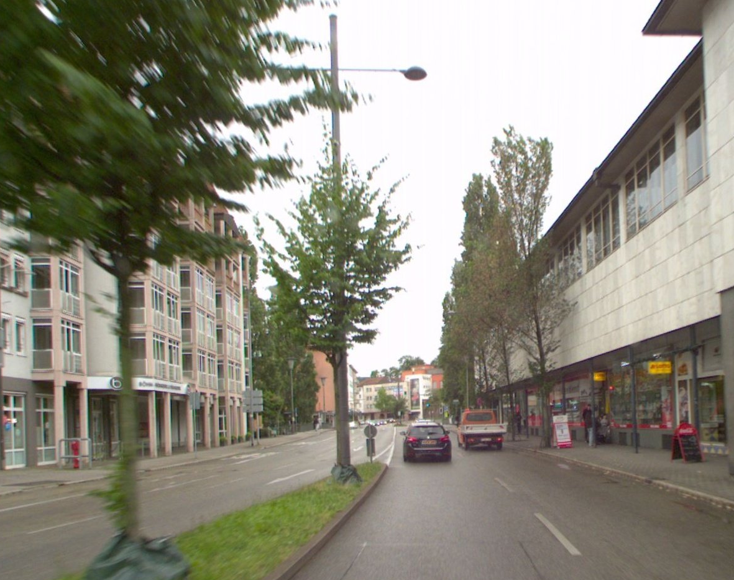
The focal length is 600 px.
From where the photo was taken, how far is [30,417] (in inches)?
1152

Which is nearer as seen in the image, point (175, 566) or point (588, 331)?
point (175, 566)

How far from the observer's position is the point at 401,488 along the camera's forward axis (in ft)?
42.0

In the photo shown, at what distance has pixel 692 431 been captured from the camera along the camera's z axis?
49.5 ft

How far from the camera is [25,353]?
29.5 m

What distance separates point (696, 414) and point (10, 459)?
28008 millimetres

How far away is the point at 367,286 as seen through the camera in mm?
13958

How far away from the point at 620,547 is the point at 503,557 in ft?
4.83

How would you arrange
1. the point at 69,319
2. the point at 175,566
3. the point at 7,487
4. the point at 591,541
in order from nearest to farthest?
the point at 175,566
the point at 591,541
the point at 7,487
the point at 69,319

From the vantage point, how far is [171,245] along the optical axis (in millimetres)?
5880

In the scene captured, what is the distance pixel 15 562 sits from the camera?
7324 mm

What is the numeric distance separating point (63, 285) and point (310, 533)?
27.6 metres

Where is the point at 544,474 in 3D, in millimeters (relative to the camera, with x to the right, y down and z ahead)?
(4793, 4815, 15209)

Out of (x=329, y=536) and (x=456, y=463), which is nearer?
(x=329, y=536)

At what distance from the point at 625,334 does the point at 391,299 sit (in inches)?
421

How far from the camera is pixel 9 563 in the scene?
288 inches

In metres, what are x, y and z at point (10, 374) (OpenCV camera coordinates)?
(-15.15, 3.84, 28.39)

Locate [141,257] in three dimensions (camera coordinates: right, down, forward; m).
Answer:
(-1.88, -0.23, 5.66)

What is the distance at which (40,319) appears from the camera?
30324mm

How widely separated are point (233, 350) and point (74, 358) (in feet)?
67.5

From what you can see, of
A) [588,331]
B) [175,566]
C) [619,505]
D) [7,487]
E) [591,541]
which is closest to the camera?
[175,566]

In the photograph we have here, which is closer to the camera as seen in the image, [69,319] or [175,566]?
[175,566]

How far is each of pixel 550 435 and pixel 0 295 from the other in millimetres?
24533
